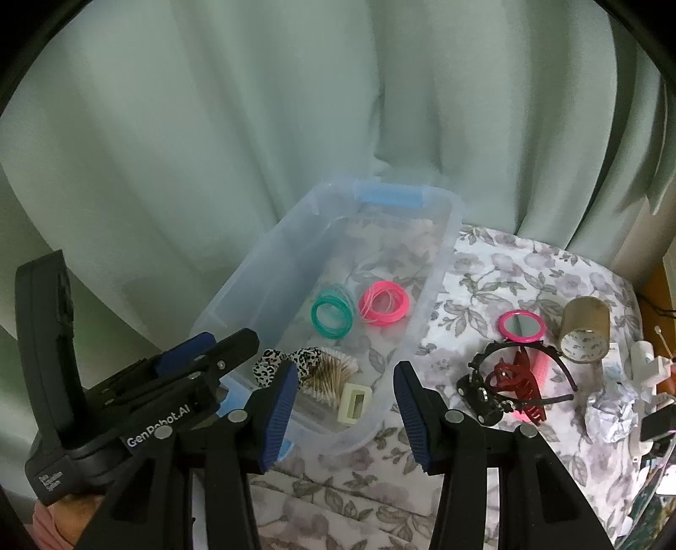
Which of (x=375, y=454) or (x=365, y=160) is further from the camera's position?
(x=365, y=160)

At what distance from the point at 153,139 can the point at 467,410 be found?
0.510 m

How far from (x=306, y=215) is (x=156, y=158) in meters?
0.229

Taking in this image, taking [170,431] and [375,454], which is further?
[375,454]

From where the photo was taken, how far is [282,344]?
37.4cm

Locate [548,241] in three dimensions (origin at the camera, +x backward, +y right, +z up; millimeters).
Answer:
(-368, 382, 98)

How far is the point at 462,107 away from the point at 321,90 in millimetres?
206

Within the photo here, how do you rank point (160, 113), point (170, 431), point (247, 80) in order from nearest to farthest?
point (170, 431)
point (160, 113)
point (247, 80)

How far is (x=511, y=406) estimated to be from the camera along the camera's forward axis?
0.228 metres

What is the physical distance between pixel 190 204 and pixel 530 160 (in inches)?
20.28

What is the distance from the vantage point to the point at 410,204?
0.324 m

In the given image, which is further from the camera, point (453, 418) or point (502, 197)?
point (502, 197)

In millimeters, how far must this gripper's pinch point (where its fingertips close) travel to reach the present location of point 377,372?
204

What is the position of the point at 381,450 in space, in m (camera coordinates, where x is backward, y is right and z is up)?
(-0.253, 0.043, -0.174)

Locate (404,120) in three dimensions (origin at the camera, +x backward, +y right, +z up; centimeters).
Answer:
(-34.0, 9.7, 27.4)

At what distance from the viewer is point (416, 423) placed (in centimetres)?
8.3

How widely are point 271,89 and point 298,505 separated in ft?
1.782

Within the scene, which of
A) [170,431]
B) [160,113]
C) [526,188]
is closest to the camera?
[170,431]

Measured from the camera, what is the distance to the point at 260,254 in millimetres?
304

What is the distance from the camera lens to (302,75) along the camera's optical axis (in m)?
0.271

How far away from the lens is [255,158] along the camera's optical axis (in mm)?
344

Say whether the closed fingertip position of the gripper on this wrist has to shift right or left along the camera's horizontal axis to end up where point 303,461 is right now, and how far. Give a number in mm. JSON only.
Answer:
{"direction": "left", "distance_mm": 47}

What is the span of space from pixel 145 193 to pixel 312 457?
1.263 feet

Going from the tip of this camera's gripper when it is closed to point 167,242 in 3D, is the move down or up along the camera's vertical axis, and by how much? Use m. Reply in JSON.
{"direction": "up", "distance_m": 0.107}

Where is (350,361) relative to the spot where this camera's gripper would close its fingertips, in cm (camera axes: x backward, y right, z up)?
(-19.4, 0.8, -4.8)

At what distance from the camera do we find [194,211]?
1.025 feet

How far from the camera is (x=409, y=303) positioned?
14.08 inches
